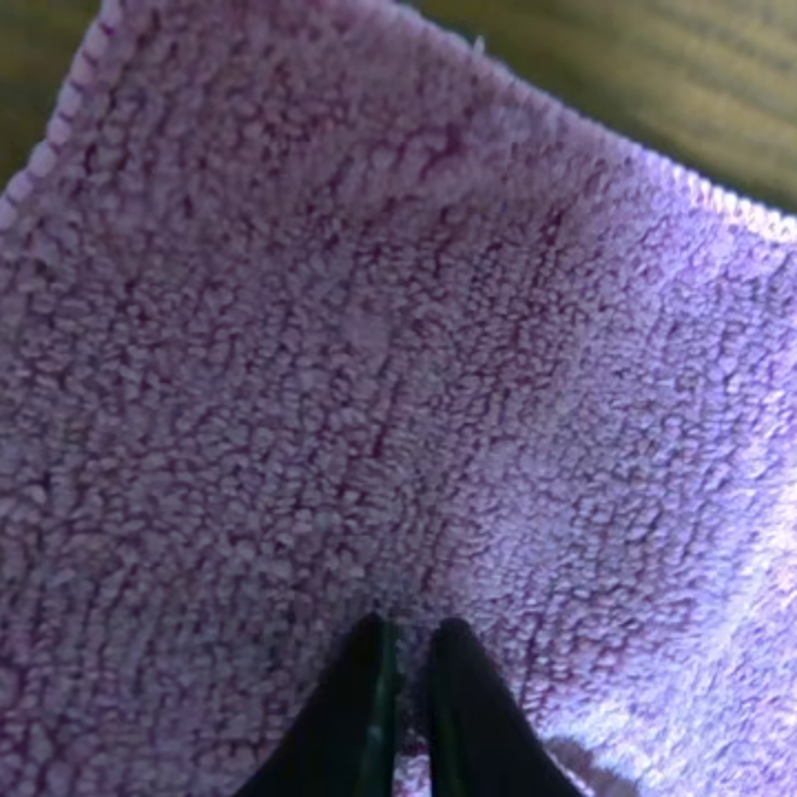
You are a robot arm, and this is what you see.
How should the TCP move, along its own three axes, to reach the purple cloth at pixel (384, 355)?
left by 0.1 in, up by 1.5 in and forward by 0.4 in
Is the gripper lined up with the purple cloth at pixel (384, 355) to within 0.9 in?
no
